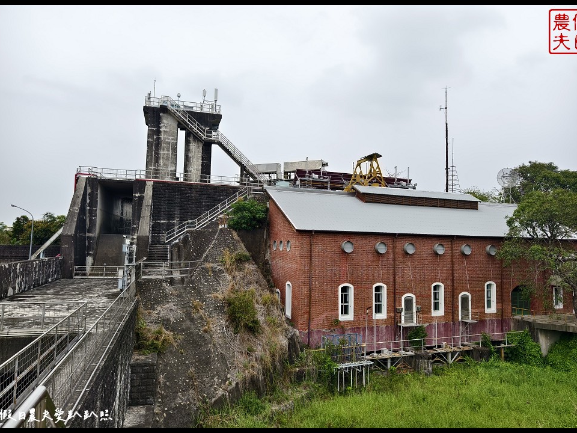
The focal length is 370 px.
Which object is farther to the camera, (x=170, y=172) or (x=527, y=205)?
(x=170, y=172)

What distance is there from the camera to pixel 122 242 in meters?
28.0

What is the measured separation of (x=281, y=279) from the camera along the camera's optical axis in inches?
823

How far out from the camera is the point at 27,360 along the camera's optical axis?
316 inches

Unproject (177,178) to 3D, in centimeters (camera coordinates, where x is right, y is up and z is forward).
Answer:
(-1015, 343, 3380)

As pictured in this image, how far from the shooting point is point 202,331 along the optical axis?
15.2 meters

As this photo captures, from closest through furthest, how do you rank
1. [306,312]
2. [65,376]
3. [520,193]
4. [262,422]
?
[65,376], [262,422], [306,312], [520,193]

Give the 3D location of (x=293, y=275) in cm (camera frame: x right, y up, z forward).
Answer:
(24, -313, 1937)

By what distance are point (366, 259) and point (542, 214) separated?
10.2 metres

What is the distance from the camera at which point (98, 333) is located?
10443 mm

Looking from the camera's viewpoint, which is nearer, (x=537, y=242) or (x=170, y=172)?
(x=537, y=242)

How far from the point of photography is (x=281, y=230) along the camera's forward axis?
21246 mm

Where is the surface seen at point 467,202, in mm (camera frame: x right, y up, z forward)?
(13621, 1024, 27658)

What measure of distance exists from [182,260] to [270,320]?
7.70 m

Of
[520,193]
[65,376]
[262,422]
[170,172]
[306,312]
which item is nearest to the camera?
[65,376]

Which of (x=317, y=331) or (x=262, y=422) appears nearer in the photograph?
(x=262, y=422)

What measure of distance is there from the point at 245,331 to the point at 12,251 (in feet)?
92.1

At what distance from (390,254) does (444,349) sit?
5908mm

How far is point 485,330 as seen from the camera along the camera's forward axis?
72.0 feet

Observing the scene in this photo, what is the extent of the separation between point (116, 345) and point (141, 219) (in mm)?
15833

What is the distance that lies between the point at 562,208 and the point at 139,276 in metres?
22.2

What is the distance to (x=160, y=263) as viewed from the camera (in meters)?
19.9

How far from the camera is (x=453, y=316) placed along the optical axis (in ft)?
69.6
